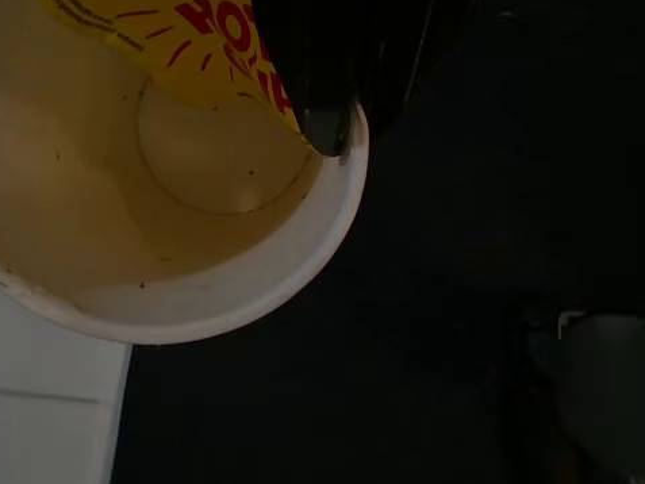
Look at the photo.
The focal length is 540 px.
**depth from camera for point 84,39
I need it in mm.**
139 mm

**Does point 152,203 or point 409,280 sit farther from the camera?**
point 409,280

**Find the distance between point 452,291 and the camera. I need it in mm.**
576 mm

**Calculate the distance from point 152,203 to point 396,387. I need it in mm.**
445 mm

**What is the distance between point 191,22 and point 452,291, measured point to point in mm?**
487 mm

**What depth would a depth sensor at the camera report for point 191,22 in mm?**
132 mm

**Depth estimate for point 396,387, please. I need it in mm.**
559 mm

